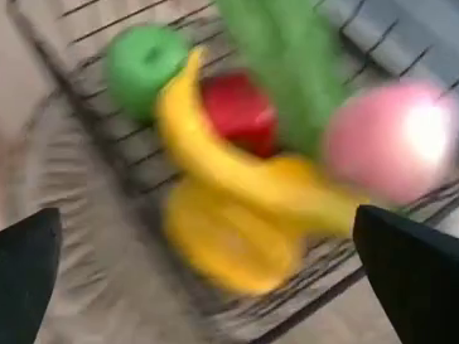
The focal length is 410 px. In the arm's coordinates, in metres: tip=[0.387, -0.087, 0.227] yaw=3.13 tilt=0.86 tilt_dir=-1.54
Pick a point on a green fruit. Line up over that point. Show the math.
Green fruit: at (149, 49)
Going straight down, the gripper lands at: (206, 321)
Gap right in the picture ≈ -0.039 m
Gap up in the picture ≈ 0.194 m
Picture right, in the arm's axes = (cos(yaw), sin(yaw)) = (cos(3.13), sin(3.13)) = (-1.000, 0.012)
Picture up, in the arm's axes = (-sin(yaw), cos(yaw)) = (-0.012, -1.000)
Move = gap right × picture right + gap up × picture up = -0.039 × (-1.000, 0.012) + 0.194 × (-0.012, -1.000) = (0.037, -0.194) m
Target = tip + move = (0.387, -0.087) + (0.037, -0.194) = (0.424, -0.281) m
Distance to move = √(0.037² + (-0.194)²) = 0.197 m
Lined up to begin with (within 0.02 m)? 0.197 ≥ 0.02, so no
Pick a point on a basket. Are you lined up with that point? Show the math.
Basket: at (71, 8)
Going straight down, the gripper lands at: (206, 321)
Gap right in the picture ≈ -0.140 m
Gap up in the picture ≈ 0.324 m
Picture right, in the arm's axes = (cos(yaw), sin(yaw)) = (cos(3.13), sin(3.13)) = (-1.000, 0.012)
Picture up, in the arm's axes = (-sin(yaw), cos(yaw)) = (-0.012, -1.000)
Move = gap right × picture right + gap up × picture up = -0.140 × (-1.000, 0.012) + 0.324 × (-0.012, -1.000) = (0.136, -0.326) m
Target = tip + move = (0.387, -0.087) + (0.136, -0.326) = (0.523, -0.413) m
Distance to move = √(0.136² + (-0.326)²) = 0.353 m
Lined up (within 0.02 m)? 0.353 ≥ 0.02, so no
